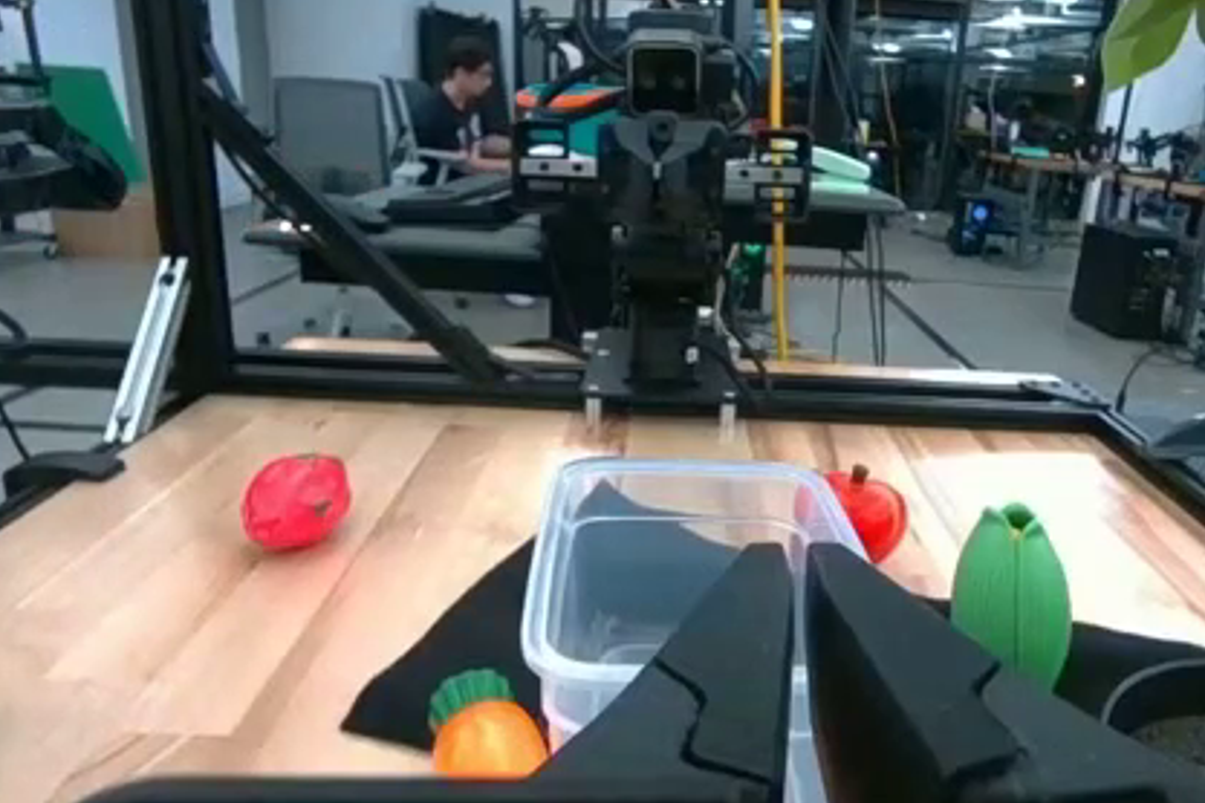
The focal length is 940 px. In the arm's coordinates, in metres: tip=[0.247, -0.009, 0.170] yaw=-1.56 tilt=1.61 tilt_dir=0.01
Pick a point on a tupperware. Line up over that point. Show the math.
Tupperware: pixel (640, 573)
Where the gripper would land: below the image
Offset right in the image ≈ -0.035 m
Offset up in the image ≈ 0.297 m
Image right, in the arm's axes = (cos(yaw), sin(yaw)) = (cos(-1.56), sin(-1.56)) = (0.011, -1.000)
Image up, in the arm's axes = (-sin(yaw), cos(yaw)) = (1.000, 0.011)
Move = offset right · image right + offset up · image up = -0.035 · (0.011, -1.000) + 0.297 · (1.000, 0.011) = (0.297, 0.038) m
Goal = tip + move = (0.247, -0.009) + (0.297, 0.038) = (0.544, 0.029) m
Distance to move = √(0.297² + 0.038²) = 0.299 m
Lined up already (within 0.02 m)? 0.299 ≥ 0.02, so no
